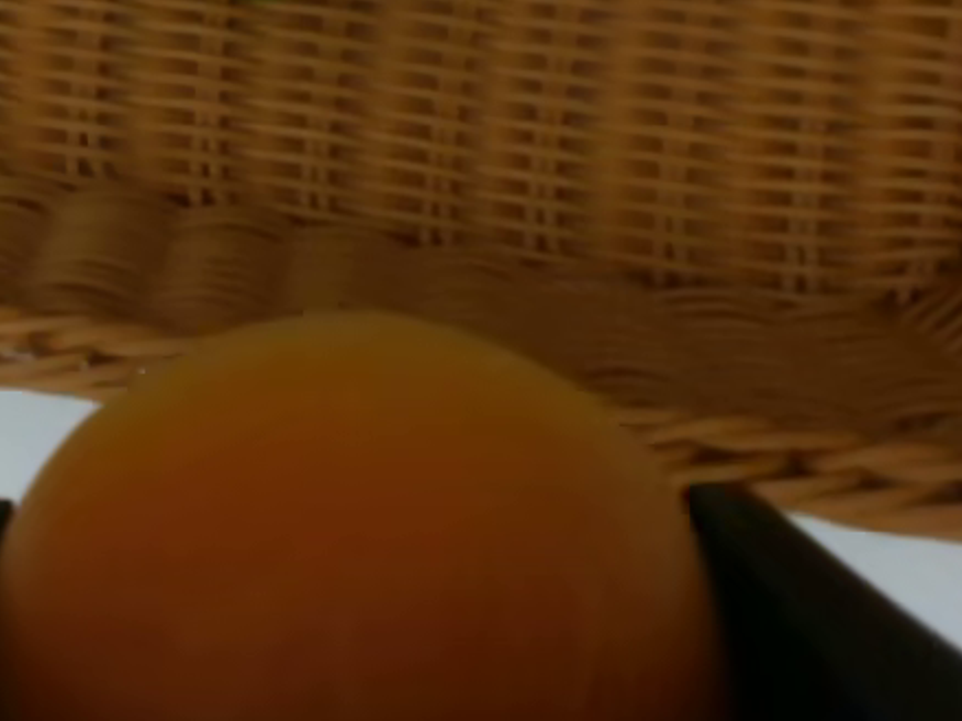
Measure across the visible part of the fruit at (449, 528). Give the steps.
Real size: about 5.2 cm
Endpoints: (9, 528), (688, 528)
Size in pixels = 688 - 9 = 679 px
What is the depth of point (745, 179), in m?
0.271
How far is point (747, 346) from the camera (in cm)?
24.8
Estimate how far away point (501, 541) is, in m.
0.091
